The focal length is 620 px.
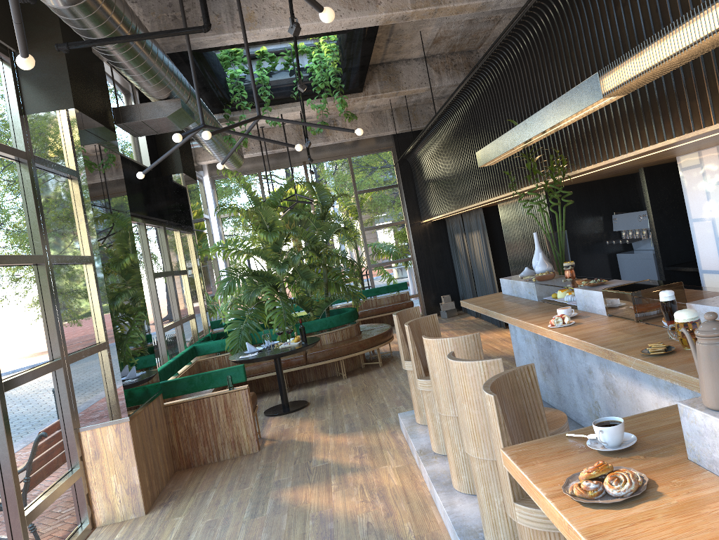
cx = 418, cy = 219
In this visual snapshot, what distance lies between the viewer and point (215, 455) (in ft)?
19.5

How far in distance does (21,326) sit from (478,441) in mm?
3408

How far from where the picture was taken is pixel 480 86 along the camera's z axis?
24.5 feet

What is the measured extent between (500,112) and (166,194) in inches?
195

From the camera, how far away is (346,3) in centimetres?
612

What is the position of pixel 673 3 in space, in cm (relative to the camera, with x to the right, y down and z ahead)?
(150, -127, 368)

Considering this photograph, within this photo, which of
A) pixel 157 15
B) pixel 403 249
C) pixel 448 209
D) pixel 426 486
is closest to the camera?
pixel 426 486

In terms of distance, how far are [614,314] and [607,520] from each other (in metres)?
2.47

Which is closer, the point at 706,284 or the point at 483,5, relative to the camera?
the point at 706,284

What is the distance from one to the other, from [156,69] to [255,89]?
119cm

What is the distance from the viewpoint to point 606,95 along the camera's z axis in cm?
341

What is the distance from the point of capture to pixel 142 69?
510 centimetres

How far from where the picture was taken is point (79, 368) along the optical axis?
192 inches

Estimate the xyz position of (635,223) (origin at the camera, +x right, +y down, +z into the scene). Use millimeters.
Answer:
(2425, 35, 6973)

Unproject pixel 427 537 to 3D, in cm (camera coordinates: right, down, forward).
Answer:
(5, 187, 368)

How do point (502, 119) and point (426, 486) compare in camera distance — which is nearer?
point (426, 486)

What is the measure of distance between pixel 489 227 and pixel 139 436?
668 centimetres

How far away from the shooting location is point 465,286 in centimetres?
1263

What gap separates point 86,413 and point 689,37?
16.2ft

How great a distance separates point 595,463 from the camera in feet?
5.63

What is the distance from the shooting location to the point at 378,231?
13578 millimetres

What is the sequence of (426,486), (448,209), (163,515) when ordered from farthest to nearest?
(448,209) → (163,515) → (426,486)
